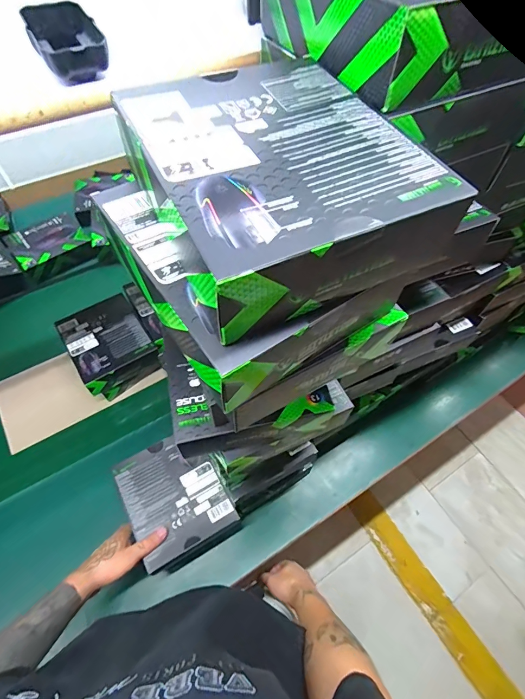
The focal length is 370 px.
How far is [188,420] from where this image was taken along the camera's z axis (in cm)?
35.3

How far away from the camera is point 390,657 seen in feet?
3.37

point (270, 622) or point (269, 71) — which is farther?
point (270, 622)

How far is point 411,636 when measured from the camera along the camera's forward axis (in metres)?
1.12

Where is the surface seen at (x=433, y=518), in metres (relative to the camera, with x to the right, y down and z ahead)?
(0.630, 0.624, 1.363)

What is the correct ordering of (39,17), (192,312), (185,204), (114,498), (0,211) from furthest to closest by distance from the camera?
(0,211) > (114,498) > (39,17) > (192,312) > (185,204)

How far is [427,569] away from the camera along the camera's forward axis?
123.6cm

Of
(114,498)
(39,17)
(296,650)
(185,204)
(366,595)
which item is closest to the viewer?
(185,204)

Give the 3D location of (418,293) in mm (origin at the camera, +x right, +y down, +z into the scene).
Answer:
(187, -67, 443)

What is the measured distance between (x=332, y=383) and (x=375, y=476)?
1.298 feet

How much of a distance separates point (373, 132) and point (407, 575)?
142.4 centimetres

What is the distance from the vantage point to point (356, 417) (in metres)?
0.66

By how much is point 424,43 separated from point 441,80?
1.35 inches

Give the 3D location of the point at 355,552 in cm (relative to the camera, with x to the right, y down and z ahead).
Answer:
(32.5, 71.1, 129.0)

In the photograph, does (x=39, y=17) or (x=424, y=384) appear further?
(x=424, y=384)

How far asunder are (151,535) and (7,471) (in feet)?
1.22

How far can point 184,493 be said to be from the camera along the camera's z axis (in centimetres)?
61.7

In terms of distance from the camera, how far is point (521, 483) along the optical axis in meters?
1.43

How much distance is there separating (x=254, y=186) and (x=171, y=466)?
0.55m

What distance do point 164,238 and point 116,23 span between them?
1.768 ft

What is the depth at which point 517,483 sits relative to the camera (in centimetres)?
143.8

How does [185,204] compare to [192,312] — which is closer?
[185,204]

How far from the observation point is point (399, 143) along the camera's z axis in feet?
0.75
